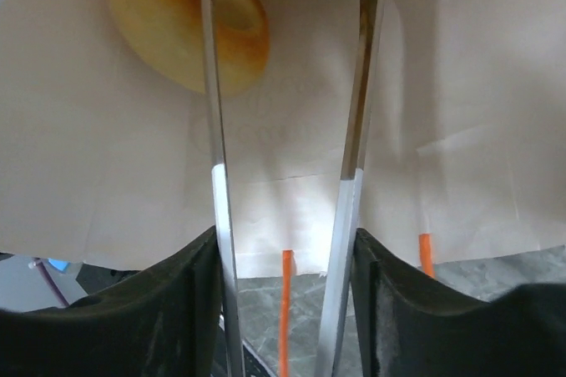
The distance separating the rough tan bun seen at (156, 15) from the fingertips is 115 millimeters.
